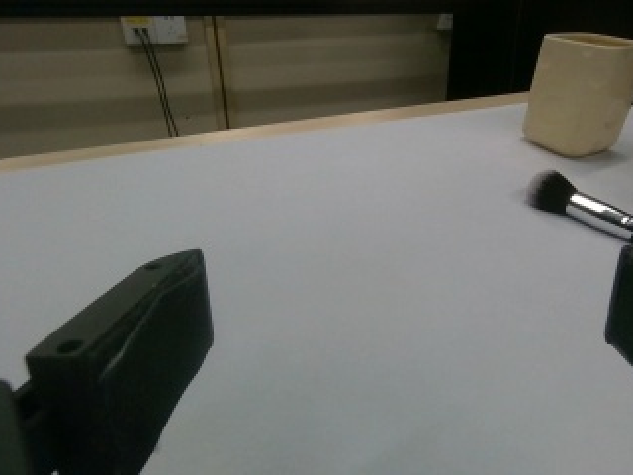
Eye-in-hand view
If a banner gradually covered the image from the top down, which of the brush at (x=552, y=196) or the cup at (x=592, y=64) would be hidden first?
the cup
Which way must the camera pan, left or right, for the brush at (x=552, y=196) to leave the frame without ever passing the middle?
left
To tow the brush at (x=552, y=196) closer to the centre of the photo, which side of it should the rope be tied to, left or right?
left
